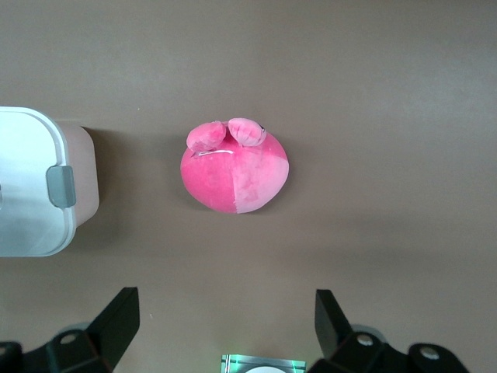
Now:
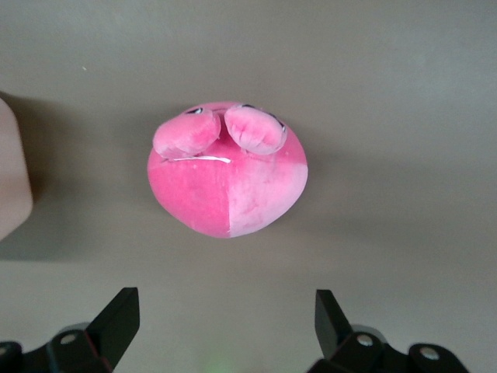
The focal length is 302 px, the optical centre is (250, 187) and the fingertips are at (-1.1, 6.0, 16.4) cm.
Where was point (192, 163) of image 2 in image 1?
[209, 156]
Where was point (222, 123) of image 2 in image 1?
[226, 128]
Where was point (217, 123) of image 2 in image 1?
[224, 127]
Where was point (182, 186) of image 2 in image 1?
[204, 172]
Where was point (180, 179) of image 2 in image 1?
[202, 168]
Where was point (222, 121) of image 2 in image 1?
[226, 127]
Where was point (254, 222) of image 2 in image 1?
[252, 197]
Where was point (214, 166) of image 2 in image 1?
[223, 156]
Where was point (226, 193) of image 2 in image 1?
[231, 173]
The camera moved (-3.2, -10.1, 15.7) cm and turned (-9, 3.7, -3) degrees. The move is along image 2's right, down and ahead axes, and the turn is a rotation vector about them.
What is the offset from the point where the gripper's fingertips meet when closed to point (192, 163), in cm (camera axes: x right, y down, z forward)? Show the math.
Same point in image 1: (209, 156)
Lens distortion: small
Without the rotation = (209, 156) rotated by (9, -3.7, 3) degrees = (190, 103)
Disparity in y = 103 - 163 = -60 px
Pixels from centre = 103 - 187 = -84 px
Depth = (focal length * move down - pixels from centre * move ahead) / disparity = (302 * (-10.1) - (-84) * 15.7) / (-60) = (-3050.2 - (-1318.8)) / (-60) = -1731.4 / (-60) = 28.9 cm
Right of the camera = (x - centre x) * depth / focal length = (192 - 250) * 28.9 / 302 = -5.6 cm
Down from the camera = (y - centre y) * depth / focal length = (163 - 187) * 28.9 / 302 = -2.3 cm
From the fingertips = (right, down, depth) - fingertips = (-5.6, -2.3, 28.9) - (-1.1, 6.0, 16.4) = (-4.5, -8.3, 12.5) cm
Would closing now pinch that exact spot? no
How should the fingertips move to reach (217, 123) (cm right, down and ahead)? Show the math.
Same point in image 1: (224, 127)
Lens distortion: small
Without the rotation = (224, 127) rotated by (9, -3.7, 3) degrees = (207, 73)
Disparity in y = 73 - 123 = -50 px
Pixels from centre = 73 - 187 = -114 px
Depth = (focal length * move down - pixels from centre * move ahead) / disparity = (302 * (-10.1) - (-114) * 15.7) / (-50) = (-3050.2 - (-1789.8)) / (-50) = -1260.4 / (-50) = 25.2 cm
Right of the camera = (x - centre x) * depth / focal length = (217 - 250) * 25.2 / 302 = -2.8 cm
Down from the camera = (y - centre y) * depth / focal length = (123 - 187) * 25.2 / 302 = -5.3 cm
From the fingertips = (right, down, depth) - fingertips = (-2.8, -5.3, 25.2) - (-1.1, 6.0, 16.4) = (-1.7, -11.3, 8.8) cm
Would closing now pinch that exact spot? no
